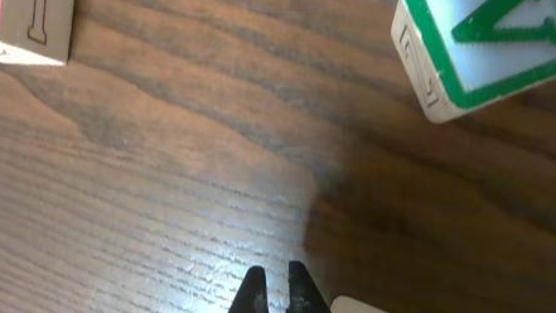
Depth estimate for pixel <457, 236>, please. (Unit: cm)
Somewhere near 11.3 centimeters.
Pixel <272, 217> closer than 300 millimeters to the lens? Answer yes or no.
yes
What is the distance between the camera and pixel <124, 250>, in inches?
Roughly 5.2 inches.
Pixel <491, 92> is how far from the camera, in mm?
Roughly 84 millimeters from the viewpoint.
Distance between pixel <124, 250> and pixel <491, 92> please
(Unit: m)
Estimated: 0.114 meters.
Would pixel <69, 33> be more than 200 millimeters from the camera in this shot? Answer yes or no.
no
